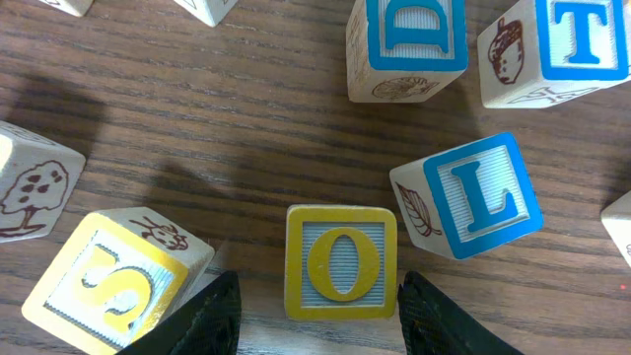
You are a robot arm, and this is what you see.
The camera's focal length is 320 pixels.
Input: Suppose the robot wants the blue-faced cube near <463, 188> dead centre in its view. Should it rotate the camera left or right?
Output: right
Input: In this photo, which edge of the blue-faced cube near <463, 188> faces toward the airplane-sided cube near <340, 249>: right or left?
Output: left
